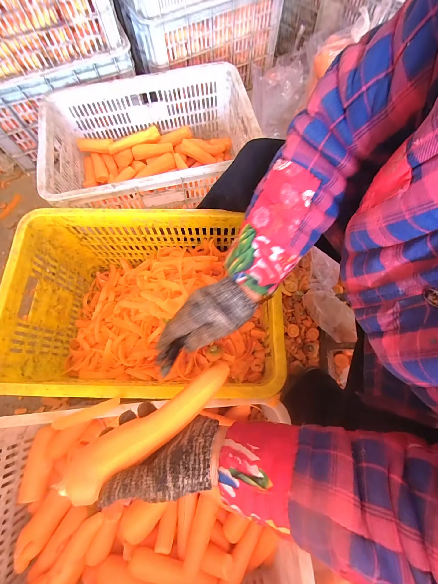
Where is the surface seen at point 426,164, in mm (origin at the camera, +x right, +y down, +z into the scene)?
(128, -79, 151)

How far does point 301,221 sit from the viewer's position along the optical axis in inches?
10.70

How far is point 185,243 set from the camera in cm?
62.3

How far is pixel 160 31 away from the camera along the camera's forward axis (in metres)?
0.729

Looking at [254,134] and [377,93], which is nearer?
[377,93]

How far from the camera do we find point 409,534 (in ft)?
0.593

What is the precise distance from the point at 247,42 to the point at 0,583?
5.150 feet

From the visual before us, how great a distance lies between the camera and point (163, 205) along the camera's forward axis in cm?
66.4

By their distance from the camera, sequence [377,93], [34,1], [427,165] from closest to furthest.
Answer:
[427,165] < [377,93] < [34,1]

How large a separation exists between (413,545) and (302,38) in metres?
1.446

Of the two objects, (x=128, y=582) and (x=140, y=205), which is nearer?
(x=128, y=582)

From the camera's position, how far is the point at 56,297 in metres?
0.599

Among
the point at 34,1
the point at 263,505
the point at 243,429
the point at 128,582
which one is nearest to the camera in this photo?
the point at 263,505

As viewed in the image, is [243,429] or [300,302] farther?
[300,302]

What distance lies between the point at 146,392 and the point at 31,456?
32.0cm

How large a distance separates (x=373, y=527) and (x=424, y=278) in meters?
0.194

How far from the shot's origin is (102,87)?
2.150 feet

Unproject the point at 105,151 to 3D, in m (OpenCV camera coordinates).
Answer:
(-0.358, -0.445, 0.777)

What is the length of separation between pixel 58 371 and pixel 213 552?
0.496 meters

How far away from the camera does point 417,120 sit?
7.39 inches

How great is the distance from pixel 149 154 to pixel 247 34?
585 millimetres

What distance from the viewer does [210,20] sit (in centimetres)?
78.6

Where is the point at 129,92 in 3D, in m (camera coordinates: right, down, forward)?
(-0.245, -0.547, 0.674)
